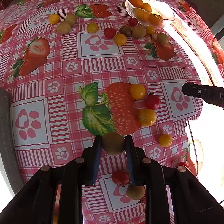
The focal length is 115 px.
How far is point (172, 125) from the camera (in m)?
0.17
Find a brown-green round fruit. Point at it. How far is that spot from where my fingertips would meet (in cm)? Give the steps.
Where the fingertips would meet: at (113, 138), depth ≈ 13.1 cm
Brown-green round fruit: at (113, 143), depth ≈ 11.2 cm
Ahead = object depth - fingertip depth = 11.2 - 13.1 = -1.9 cm
Right of the fingertips ≈ 0.0 cm
Down from the fingertips ≈ 0.0 cm
Total distance = sqrt(ahead^2 + right^2 + down^2) = sqrt((-1.9)^2 + 0.0^2 + 0.0^2) = 1.9 cm
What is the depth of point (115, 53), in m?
0.17
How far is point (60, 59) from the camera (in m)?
0.16
